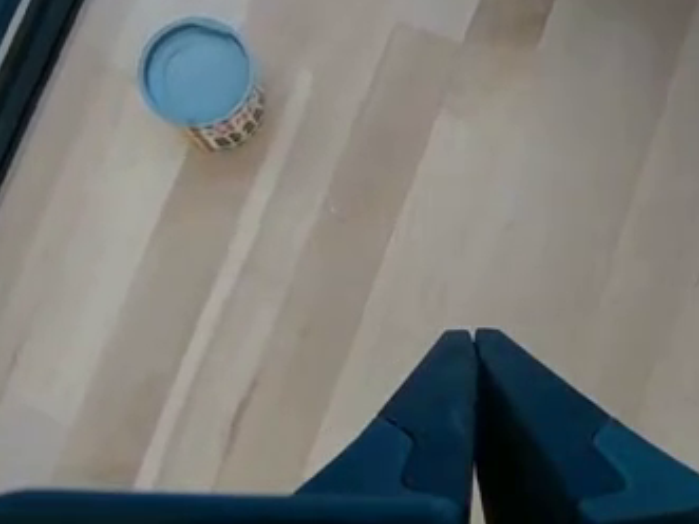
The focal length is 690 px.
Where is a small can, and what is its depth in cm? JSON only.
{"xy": [197, 72], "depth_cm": 39.0}
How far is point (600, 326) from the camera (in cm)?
44.2
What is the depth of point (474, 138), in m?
0.45
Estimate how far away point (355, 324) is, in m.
0.43
